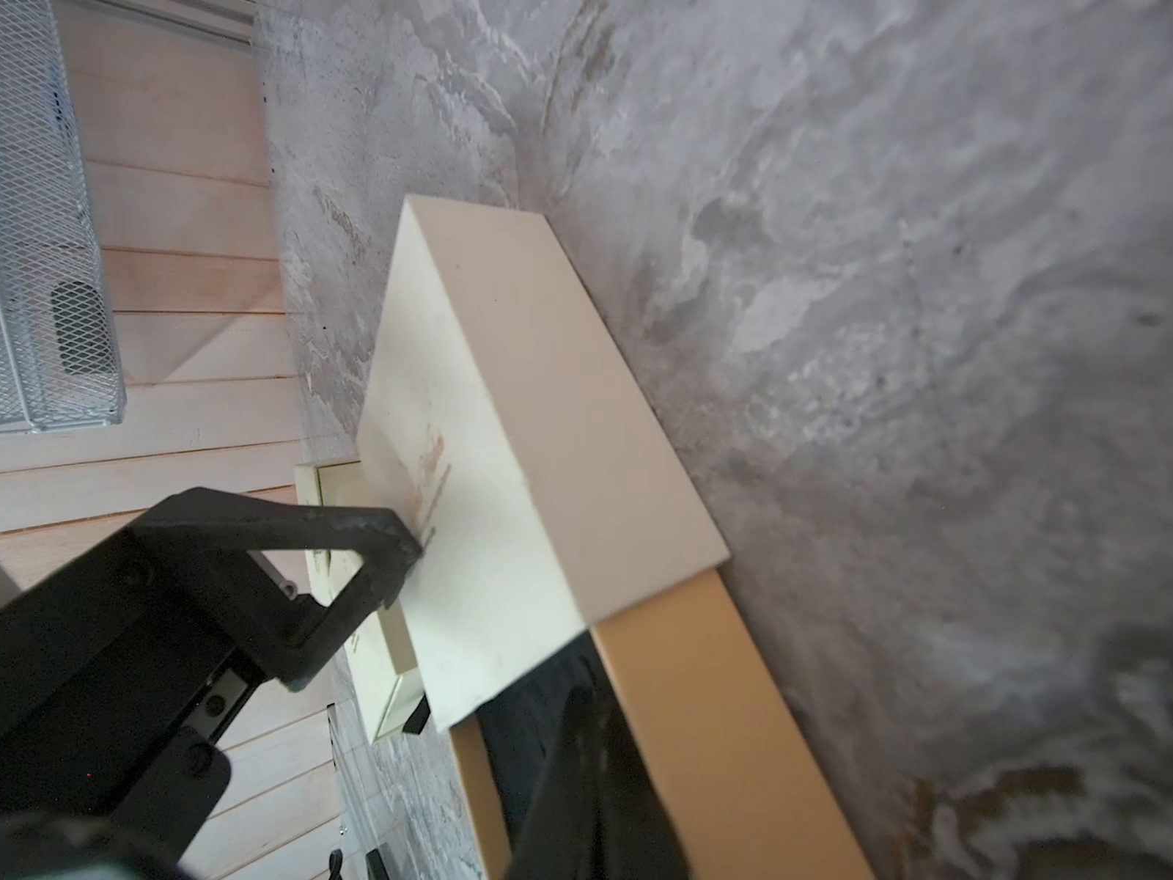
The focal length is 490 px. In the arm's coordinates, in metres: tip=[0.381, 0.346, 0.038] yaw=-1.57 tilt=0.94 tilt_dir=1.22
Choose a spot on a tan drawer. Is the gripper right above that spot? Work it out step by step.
Tan drawer: at (684, 724)
Where the gripper would land: (681, 668)
Error right in the image ≈ 0.023 m
Error up in the image ≈ 0.014 m, after correcting for the viewing angle (in raw pixels, the point is below the landing spot)
Image right, in the arm's axes = (cos(yaw), sin(yaw)) = (cos(-1.57), sin(-1.57)) = (0.001, -1.000)
Image up, in the arm's axes = (-sin(yaw), cos(yaw)) = (1.000, 0.001)
Move = error right · image right + error up · image up = 0.023 · (0.001, -1.000) + 0.014 · (1.000, 0.001) = (0.014, -0.023) m
Target = tip + move = (0.381, 0.346) + (0.014, -0.023) = (0.395, 0.323) m
Length of the move = √(0.014² + (-0.023)²) = 0.027 m
Lined up (within 0.02 m)? 0.027 ≥ 0.02, so no
